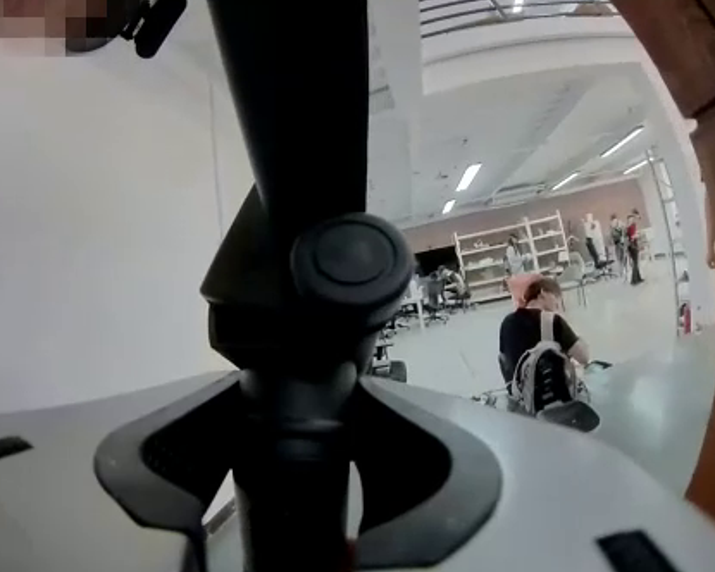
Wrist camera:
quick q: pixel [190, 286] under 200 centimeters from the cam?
Yes
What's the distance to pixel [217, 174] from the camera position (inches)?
I'd estimate 49.4 inches.
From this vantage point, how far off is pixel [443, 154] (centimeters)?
Its depth is about 348.4 centimeters.
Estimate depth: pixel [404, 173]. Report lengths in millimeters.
Somewhere near 3950 millimeters.
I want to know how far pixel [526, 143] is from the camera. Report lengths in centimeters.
I'd say 341.2 centimeters.
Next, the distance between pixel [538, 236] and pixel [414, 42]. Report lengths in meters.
6.667 meters
